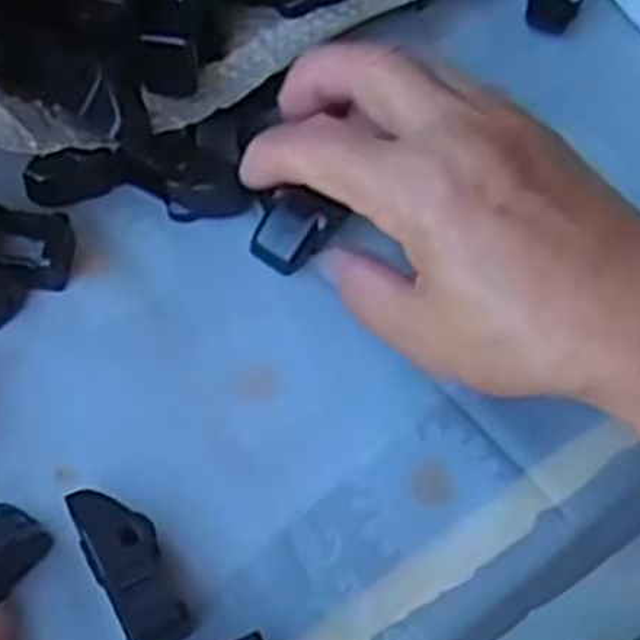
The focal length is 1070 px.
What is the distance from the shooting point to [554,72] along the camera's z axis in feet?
1.46

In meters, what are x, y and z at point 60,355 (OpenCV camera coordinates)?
(-0.085, 0.012, 0.354)

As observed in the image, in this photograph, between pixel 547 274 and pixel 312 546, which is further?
pixel 312 546

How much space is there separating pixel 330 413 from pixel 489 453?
2.10 inches

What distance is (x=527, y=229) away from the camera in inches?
11.52

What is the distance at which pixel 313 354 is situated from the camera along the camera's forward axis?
362mm

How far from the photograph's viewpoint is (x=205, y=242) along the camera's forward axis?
0.38 m

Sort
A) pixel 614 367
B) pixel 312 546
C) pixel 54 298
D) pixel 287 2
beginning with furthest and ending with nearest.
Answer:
pixel 287 2
pixel 54 298
pixel 312 546
pixel 614 367

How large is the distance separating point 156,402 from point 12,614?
0.08m

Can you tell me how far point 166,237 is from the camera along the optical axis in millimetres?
383

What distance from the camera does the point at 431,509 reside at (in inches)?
13.22

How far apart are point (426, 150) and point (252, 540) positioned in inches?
4.99

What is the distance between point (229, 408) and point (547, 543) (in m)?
0.11

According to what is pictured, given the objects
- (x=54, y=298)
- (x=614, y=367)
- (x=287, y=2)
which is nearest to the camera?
(x=614, y=367)

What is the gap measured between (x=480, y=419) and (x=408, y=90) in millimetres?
110

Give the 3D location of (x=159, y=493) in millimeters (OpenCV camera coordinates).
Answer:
(-50, 54, 332)

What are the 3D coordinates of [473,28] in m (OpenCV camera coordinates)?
(0.063, -0.120, 0.445)

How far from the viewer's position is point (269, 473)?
0.34m

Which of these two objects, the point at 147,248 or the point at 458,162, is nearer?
the point at 458,162

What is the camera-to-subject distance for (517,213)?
294mm

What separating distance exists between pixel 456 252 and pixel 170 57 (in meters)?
0.13

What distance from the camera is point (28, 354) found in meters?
0.35
